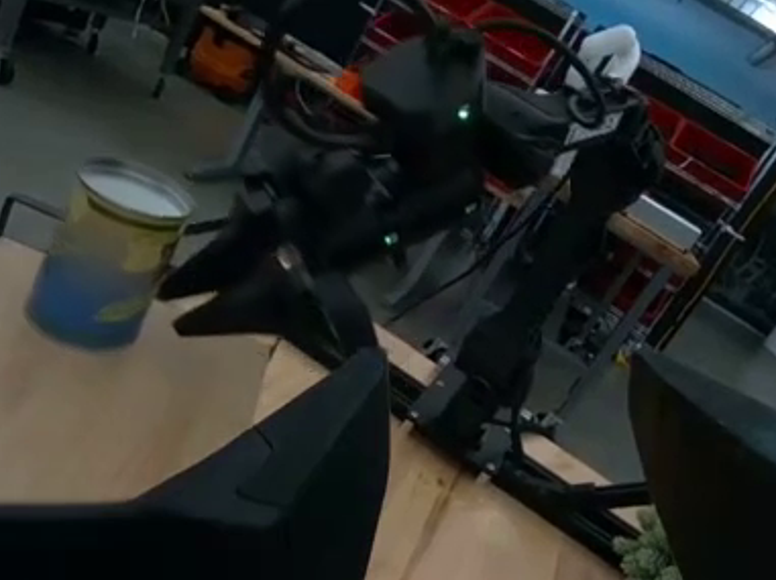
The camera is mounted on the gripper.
how far forward along the gripper's pointing direction is the blue-grey-topped can seen at (104, 263) relative to the finger tips
Answer in metres. A rough figure will do. Tell me briefly. 0.26 metres.
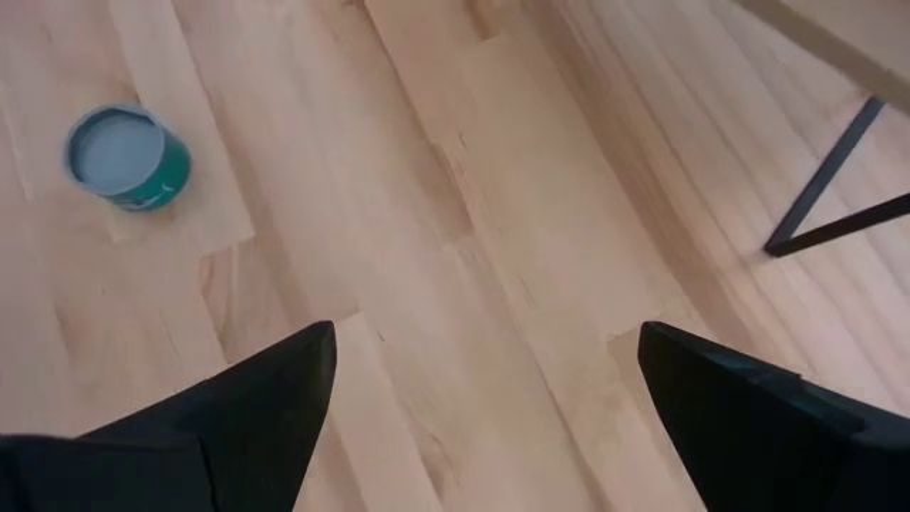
how far forward along the gripper's pointing direction is the green-labelled can seen at (128, 161) relative to the finger tips
Answer in metres. A rough figure will do. Tell me briefly. 0.21 metres.
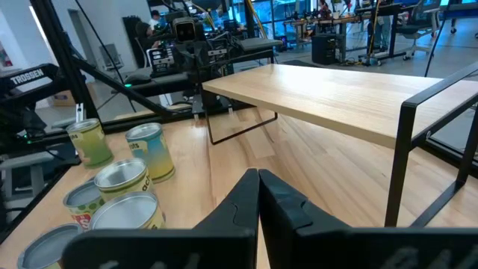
how far forward along the gripper's pointing direction is the tuna can seen at (131, 211) relative to the finger tips
Answer in metres. A rough figure will do. Tell me briefly. 0.10 metres.
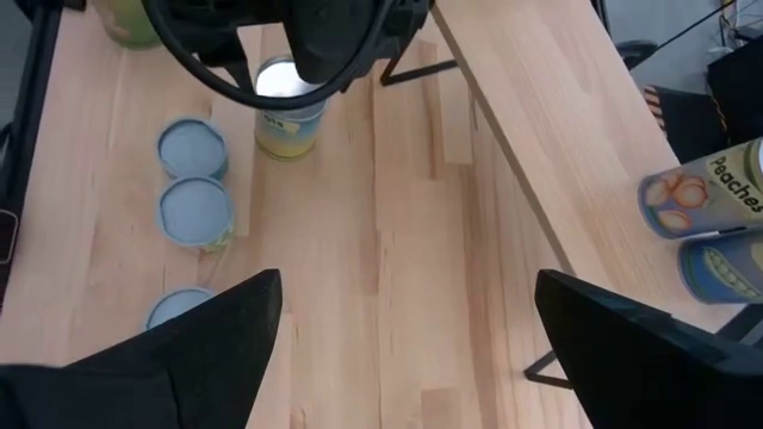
how far forward along the gripper's pointing direction is the can seen at (700, 198) relative to the finger tips
Answer in metres. A rough figure will do. Tell me briefly. 0.22 metres.
